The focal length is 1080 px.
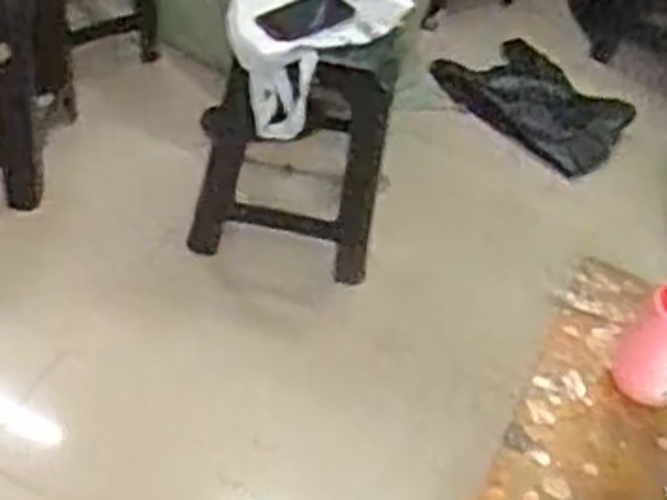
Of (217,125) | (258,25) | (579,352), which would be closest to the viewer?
(579,352)

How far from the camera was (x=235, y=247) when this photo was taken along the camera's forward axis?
79.30 inches

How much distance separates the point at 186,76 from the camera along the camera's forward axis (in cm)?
220.5

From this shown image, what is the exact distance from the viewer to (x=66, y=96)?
218.8 cm

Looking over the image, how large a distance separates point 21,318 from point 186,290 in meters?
0.343

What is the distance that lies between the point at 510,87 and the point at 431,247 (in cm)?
48.3

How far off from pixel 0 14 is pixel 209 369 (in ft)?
2.577

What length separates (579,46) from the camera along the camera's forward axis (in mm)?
2673

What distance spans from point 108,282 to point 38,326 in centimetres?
16.5

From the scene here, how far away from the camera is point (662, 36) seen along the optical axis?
2582mm

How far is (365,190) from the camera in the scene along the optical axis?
2.083 metres

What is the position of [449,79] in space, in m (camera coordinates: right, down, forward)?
(0.255, -0.377, 2.456)

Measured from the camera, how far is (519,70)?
8.045 feet

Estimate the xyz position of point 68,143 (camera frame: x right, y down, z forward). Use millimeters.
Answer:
(-496, -200, 1986)

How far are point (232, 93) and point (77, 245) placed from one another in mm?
437

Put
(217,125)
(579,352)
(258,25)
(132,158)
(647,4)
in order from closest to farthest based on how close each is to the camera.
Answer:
(579,352)
(258,25)
(132,158)
(217,125)
(647,4)

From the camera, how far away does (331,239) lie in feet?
6.584

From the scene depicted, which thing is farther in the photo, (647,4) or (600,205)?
(647,4)

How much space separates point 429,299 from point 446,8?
93.0 centimetres

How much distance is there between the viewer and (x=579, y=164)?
233.3 centimetres

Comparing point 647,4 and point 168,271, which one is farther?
point 647,4

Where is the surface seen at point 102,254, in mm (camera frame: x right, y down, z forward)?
(-439, 8, 2021)

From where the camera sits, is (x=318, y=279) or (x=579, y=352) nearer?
(x=579, y=352)
